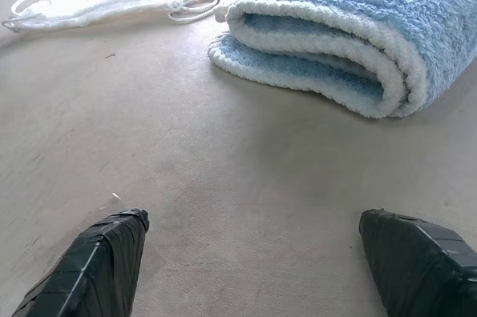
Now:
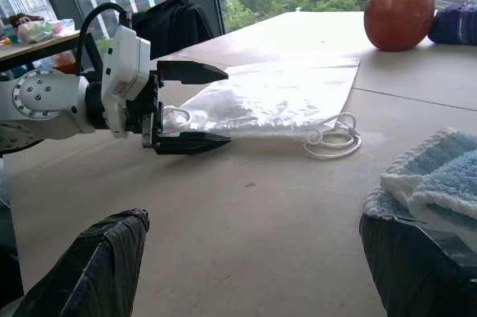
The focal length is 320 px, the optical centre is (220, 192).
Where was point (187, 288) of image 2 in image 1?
[30, 146]
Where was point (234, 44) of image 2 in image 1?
out of view
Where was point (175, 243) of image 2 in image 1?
[26, 115]
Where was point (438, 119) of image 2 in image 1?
out of view
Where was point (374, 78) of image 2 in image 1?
out of view
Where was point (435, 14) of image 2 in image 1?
out of view
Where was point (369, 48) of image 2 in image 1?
out of view
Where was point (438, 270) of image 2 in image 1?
on the gripper
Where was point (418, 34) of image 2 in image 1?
out of view
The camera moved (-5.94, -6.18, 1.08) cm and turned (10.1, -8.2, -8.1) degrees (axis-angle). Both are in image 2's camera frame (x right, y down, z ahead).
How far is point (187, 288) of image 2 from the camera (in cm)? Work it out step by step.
In image 1: (30, 146)
Lens distortion: small
With the camera's turn undone = (30, 146) rotated by (-10.1, 8.2, 8.1) degrees = (93, 183)
Shift in y = 183 - 288 = -105 px
Pixels from centre = 183 - 192 = -9 px
Depth = (focal length × move down - pixels from centre × move ahead) / shift = (320 × (-6.18) - (-9) × 1.08) / (-105) = (-1977.6 - (-9.72)) / (-105) = -1967.88 / (-105) = 18.7 cm
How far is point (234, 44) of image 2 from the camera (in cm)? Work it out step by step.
In image 1: out of view, so can't triangulate
Depth ≈ 66.5 cm
